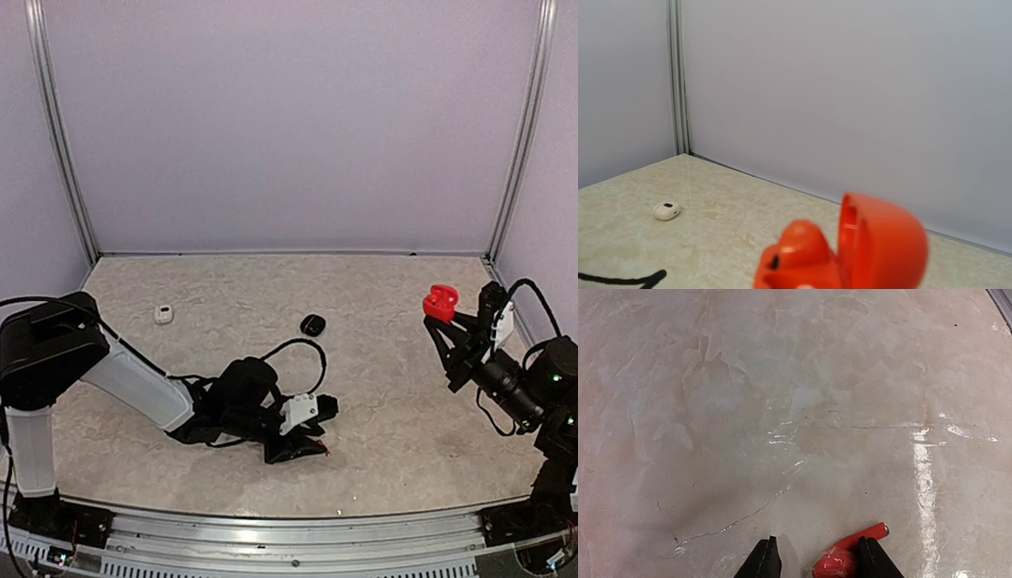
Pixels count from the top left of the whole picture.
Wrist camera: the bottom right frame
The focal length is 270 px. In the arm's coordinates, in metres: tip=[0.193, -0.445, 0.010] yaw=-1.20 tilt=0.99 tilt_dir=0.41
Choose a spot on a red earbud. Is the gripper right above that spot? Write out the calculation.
Red earbud: pixel (836, 564)
Spot straight below the gripper: (816, 550)
Error right in the picture: about 0.007 m
Error up in the picture: about -0.006 m
Picture right, in the arm's axes = (cos(yaw), sin(yaw)) = (cos(-1.20), sin(-1.20)) = (0.362, -0.932)
Picture up, in the arm's axes = (-sin(yaw), cos(yaw)) = (0.932, 0.362)
Move = error right * picture right + error up * picture up = 0.007 * (0.362, -0.932) + (-0.006) * (0.932, 0.362) = (-0.003, -0.009) m
New position = tip + move = (0.193, -0.445) + (-0.003, -0.009) = (0.190, -0.454) m
Length of the move = sqrt((-0.003)^2 + (-0.009)^2) = 0.009 m
Lined up (within 0.02 m)? 0.009 < 0.02, so yes
